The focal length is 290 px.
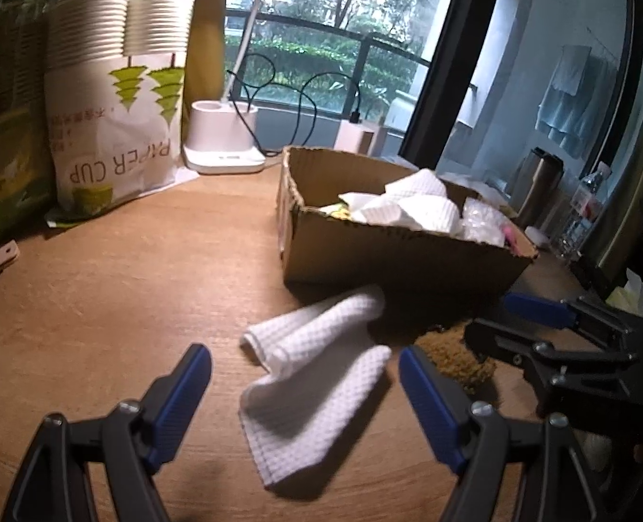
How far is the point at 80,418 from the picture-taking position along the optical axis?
0.097 m

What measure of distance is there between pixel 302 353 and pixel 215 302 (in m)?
0.082

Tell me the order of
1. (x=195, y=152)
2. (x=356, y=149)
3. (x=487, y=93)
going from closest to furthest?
(x=195, y=152), (x=356, y=149), (x=487, y=93)

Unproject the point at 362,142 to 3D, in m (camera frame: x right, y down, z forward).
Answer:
(0.055, -0.156, 0.360)

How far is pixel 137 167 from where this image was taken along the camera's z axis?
224mm

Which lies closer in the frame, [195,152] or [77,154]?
[77,154]

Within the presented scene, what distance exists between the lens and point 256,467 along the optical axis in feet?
0.379

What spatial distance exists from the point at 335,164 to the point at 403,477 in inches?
10.83

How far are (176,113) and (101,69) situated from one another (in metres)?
0.103

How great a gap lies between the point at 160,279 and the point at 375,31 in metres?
2.064

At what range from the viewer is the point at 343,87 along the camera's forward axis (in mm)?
1791

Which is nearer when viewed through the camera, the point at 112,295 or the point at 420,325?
the point at 112,295

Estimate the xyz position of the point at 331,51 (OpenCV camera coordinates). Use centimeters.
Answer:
(8.6, -134.8, 153.2)

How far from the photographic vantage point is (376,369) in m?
0.165

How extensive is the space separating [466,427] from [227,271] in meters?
0.190

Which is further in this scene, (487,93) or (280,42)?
(487,93)

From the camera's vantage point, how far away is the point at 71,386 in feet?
0.350

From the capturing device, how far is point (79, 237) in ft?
0.614

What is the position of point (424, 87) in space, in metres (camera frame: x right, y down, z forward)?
(0.227, -0.373, 0.522)

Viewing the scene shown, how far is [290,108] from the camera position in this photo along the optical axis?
5.677 feet

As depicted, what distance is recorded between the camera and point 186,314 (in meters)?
0.173

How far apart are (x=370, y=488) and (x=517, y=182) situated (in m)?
0.602

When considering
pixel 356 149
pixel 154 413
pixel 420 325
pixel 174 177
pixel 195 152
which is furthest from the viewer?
pixel 356 149
